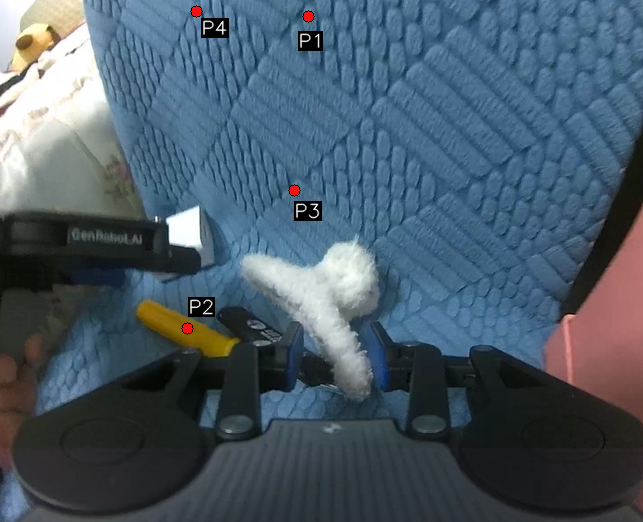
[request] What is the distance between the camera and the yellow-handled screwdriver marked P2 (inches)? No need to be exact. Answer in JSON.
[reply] {"result_in": 7}
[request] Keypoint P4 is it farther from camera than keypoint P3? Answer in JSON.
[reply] {"result": false}
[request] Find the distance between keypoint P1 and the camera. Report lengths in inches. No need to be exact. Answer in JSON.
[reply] {"result_in": 5}
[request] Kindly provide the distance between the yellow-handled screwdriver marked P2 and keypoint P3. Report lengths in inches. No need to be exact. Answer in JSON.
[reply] {"result_in": 4}
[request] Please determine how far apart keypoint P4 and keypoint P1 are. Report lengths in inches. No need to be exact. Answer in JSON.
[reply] {"result_in": 3}
